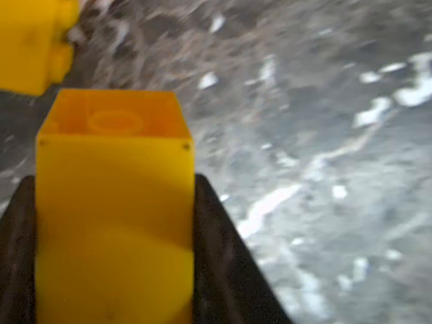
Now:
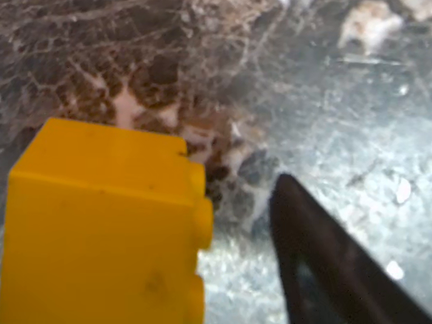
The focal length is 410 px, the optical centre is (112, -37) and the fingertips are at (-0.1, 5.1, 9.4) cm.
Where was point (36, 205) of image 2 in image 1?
out of view
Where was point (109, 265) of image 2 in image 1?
[0, 28]
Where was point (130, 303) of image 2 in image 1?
[11, 52]
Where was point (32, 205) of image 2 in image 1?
out of view
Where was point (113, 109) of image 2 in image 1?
out of view
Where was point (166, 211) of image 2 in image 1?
out of view
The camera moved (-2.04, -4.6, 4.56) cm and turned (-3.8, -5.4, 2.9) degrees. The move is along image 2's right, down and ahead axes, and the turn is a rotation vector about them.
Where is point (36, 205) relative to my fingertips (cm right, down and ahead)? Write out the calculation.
Match in image 1: out of view, so can't triangulate
Depth by eye ≈ 8.6 cm
Right of the camera ≈ -1.6 cm
Down from the camera ≈ 4.8 cm
From the fingertips = (right, down, depth) - fingertips = (-1.6, 4.8, 8.6) - (-0.1, 5.1, 9.4) = (-1.5, -0.3, -0.8) cm
Is that point where the fingertips would close? yes
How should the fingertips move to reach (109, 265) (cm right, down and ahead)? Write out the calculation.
Match in image 1: (0, 28)
Lens distortion: small
Without the rotation = (0, 28) rotated by (3.8, 5.4, -2.9) degrees = (44, 4)
Parallax in y = 4 - 265 = -261 px
Pixels from centre = 4 - (-37) = 41 px
Depth = (focal length · move down - pixels from centre · move ahead) / parallax = (410 · (-4.6) - 41 · 4.56) / (-261) = (-1886 - 186.96) / (-261) = -2072.96 / (-261) = 7.9 cm
Right of the camera ≈ -0.1 cm
Down from the camera ≈ 5.5 cm
From the fingertips = (right, down, depth) - fingertips = (-0.1, 5.5, 7.9) - (-0.1, 5.1, 9.4) = (0.0, 0.4, -1.5) cm
Is that point where the fingertips would close? yes
